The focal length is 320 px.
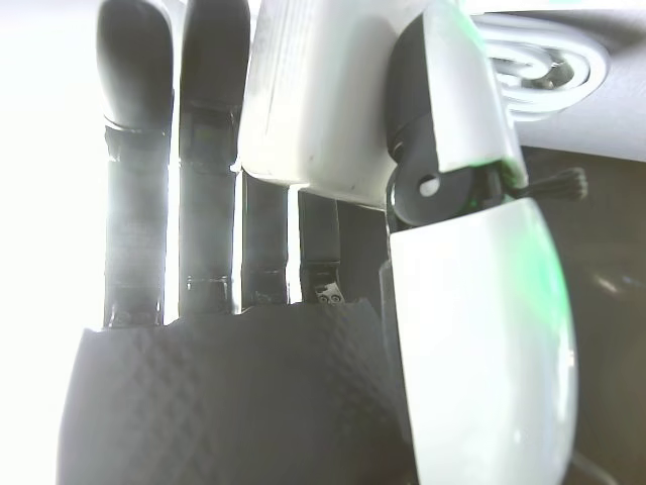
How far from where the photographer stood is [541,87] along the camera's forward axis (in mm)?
199
